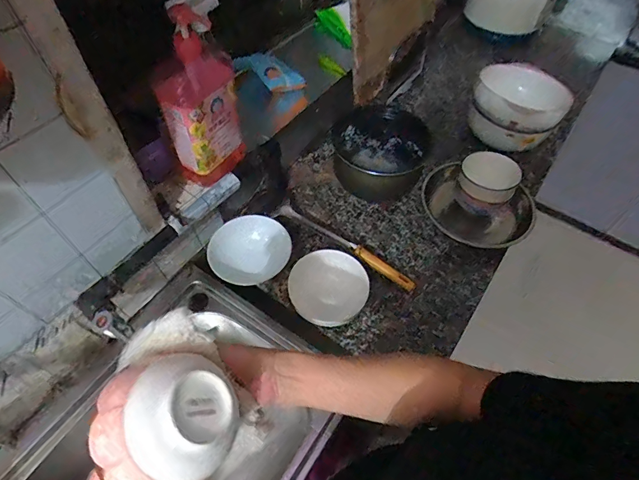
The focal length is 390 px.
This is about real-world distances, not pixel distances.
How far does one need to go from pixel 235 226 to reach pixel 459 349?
28.88 inches

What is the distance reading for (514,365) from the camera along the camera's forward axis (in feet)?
3.40

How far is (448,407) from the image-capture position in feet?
1.22

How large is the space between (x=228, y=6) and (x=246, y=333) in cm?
82.3

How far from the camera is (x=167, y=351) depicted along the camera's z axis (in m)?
0.33

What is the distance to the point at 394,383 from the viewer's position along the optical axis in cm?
39.2

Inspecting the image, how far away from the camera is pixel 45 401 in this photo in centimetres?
61.5

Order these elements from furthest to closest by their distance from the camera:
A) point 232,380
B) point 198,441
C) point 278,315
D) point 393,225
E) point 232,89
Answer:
point 393,225, point 278,315, point 232,89, point 232,380, point 198,441

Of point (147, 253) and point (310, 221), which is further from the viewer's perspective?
point (310, 221)

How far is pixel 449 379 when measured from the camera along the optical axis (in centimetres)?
38.0

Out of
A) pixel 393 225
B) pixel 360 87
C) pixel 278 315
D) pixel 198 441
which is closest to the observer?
pixel 198 441

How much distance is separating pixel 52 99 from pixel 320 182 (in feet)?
1.85

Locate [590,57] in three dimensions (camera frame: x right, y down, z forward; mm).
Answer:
(990, -666, 1420)

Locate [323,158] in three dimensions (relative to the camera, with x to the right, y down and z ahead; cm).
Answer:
(0.9, -19.3, 92.7)

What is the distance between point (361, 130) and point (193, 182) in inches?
15.10

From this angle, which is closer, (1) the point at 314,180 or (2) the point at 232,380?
(2) the point at 232,380

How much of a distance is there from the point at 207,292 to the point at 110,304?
18.3 cm

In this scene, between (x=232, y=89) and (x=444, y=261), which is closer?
(x=232, y=89)

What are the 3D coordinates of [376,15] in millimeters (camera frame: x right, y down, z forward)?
(120, -468, 812)

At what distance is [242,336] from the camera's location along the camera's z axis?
70.8 centimetres

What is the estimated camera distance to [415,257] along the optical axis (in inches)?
30.13

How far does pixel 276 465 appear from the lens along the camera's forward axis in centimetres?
72.2

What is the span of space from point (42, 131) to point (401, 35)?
29.73 inches
